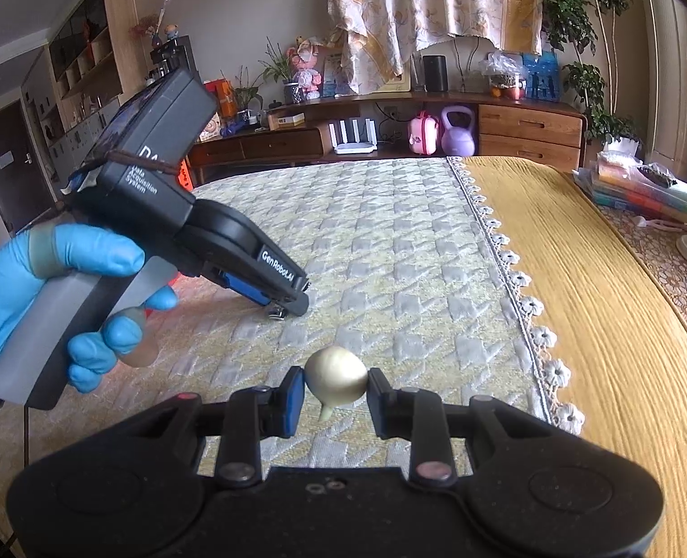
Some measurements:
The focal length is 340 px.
How do the spot at pixel x=531, y=366 and the pale rounded knob at x=336, y=378 compare, which is closer to the camera? Reply in plain English.
Answer:
The pale rounded knob at x=336, y=378 is closer.
From this vantage point, how far off is the spot at pixel x=611, y=263? Reply in plain English.
Answer:
It's roughly 269 mm from the lens.
Checking: how far is the spot at pixel x=338, y=369 from my camera right now? Reply in plain English.
Answer:
Roughly 131 mm from the viewpoint.
the depth at the spot at pixel x=557, y=153? Reply in plain English.
Answer:
1238 mm, roughly.
Need depth of the spot at pixel x=602, y=350 from the camera. Reply in plain English.
Answer:
The depth is 191 mm.
Is the spot at pixel x=505, y=84 less than 530 mm away from where the picture was taken? Yes or no?
Answer:
No
Give the 3D distance separating the spot at pixel x=505, y=84 and the pale rounded knob at x=336, y=378. Reply in plain English.
Answer:
Estimated: 1680 mm.
